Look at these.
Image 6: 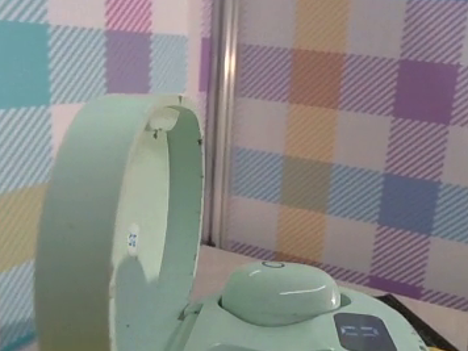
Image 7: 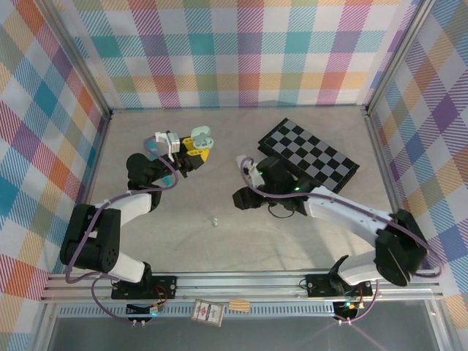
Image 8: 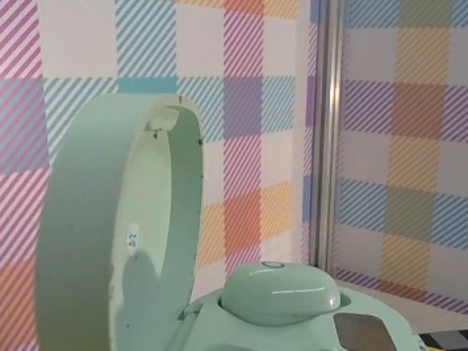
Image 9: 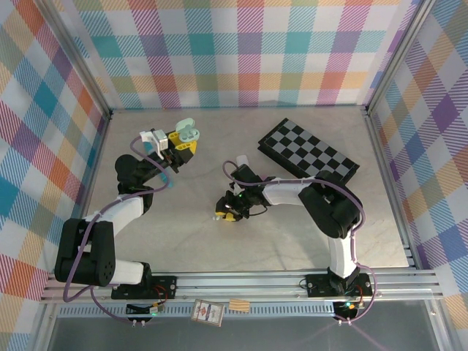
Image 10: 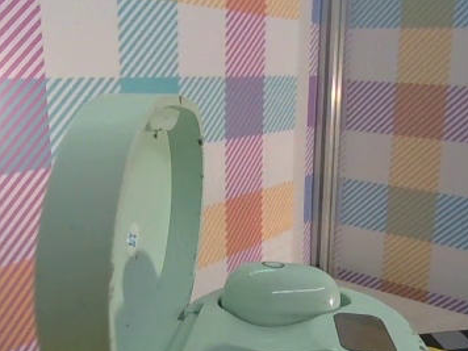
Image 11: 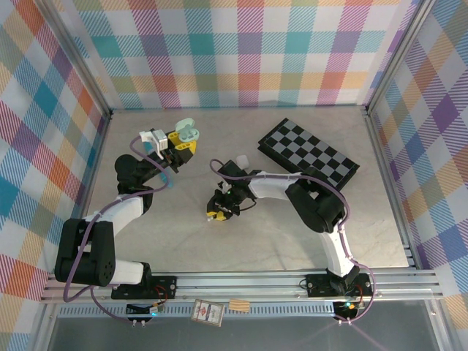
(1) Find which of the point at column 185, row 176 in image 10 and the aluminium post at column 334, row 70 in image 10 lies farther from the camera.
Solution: aluminium post at column 334, row 70 in image 10
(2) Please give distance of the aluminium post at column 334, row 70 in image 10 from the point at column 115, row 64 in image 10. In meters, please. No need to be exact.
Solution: 0.43
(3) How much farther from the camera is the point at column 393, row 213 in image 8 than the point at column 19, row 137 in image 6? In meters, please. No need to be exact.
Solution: 0.30
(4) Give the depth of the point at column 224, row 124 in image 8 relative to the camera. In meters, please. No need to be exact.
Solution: 0.74
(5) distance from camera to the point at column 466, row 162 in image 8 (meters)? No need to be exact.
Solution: 0.79
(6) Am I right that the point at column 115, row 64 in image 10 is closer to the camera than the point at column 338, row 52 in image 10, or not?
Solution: yes
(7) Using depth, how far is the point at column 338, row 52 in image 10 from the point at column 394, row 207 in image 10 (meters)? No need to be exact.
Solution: 0.29
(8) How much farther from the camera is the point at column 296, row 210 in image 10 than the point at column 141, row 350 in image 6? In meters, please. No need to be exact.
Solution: 0.85
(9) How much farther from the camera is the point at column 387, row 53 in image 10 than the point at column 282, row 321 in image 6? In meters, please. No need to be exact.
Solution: 0.77
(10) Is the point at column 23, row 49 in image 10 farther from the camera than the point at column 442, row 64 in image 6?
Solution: no
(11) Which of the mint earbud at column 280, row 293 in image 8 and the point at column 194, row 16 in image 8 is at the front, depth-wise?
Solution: mint earbud at column 280, row 293 in image 8
